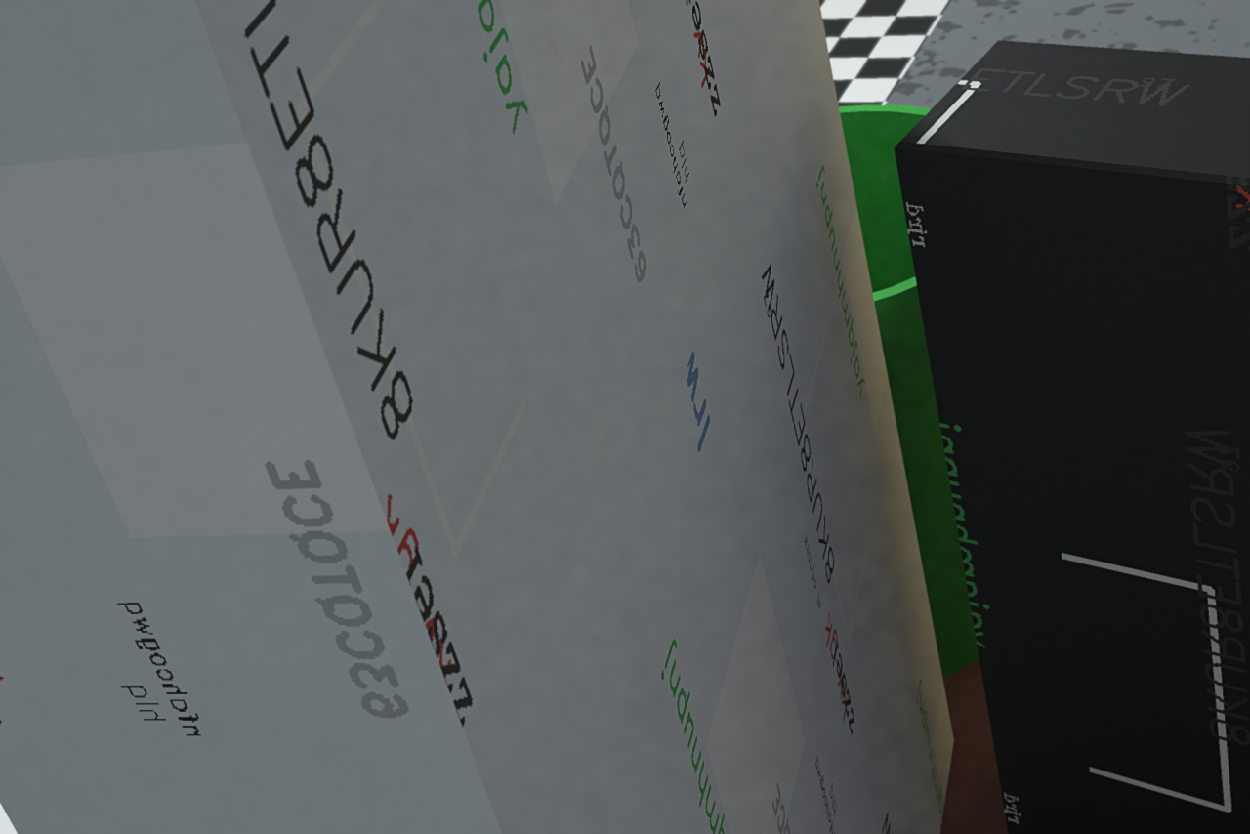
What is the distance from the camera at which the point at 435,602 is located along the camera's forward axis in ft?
0.598

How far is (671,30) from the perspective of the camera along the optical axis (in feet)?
0.858

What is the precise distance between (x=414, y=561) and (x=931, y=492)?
0.859 feet

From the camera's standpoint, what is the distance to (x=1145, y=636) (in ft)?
1.131

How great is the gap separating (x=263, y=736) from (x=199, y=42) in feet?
0.246

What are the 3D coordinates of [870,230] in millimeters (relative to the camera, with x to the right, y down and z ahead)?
(58, -44, 472)

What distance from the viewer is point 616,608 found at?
0.231 metres

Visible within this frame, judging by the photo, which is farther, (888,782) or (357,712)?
(888,782)

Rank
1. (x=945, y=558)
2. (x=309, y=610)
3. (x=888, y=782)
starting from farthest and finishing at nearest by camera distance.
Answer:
(x=945, y=558)
(x=888, y=782)
(x=309, y=610)

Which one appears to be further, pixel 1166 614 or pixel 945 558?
pixel 945 558

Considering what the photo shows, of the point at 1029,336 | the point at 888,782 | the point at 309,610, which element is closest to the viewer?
the point at 309,610

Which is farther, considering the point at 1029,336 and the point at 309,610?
the point at 1029,336

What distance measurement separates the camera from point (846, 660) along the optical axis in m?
0.344

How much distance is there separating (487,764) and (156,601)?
3.5 cm

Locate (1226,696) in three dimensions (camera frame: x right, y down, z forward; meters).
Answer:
(0.103, 0.048, 0.342)

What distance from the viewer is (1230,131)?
0.293 meters

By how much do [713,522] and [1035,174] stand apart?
3.06 inches

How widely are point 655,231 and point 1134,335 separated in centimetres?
9.5

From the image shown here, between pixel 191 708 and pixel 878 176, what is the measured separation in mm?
299

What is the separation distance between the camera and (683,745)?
25.3 cm

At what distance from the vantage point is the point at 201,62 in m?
0.150

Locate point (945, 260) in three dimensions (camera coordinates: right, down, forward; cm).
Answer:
(5.2, -2.5, 32.1)

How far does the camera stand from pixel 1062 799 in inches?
15.09
